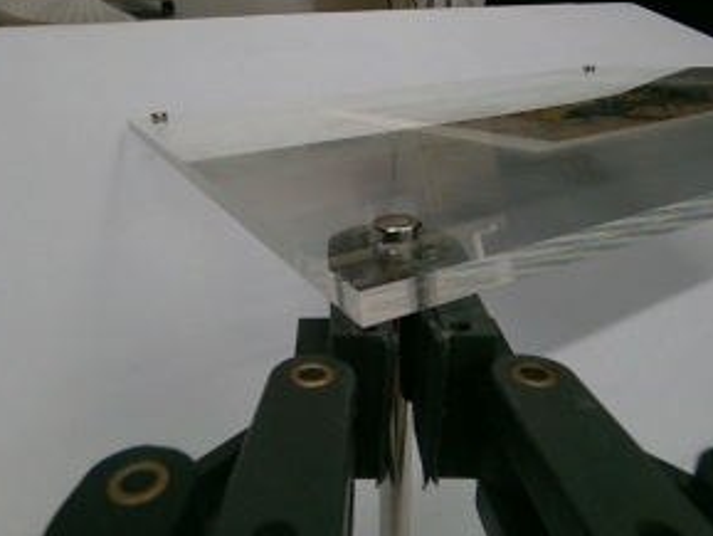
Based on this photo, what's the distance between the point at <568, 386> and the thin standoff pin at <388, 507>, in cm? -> roughly 4.3 cm
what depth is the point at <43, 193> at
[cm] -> About 22.5 cm from the camera.
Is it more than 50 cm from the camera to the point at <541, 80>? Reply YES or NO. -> NO
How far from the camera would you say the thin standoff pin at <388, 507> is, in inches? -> Looks like 3.8 in.
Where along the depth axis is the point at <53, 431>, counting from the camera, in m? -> Somewhere near 0.151 m.
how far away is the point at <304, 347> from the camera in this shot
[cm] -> I'd say 8.8 cm.
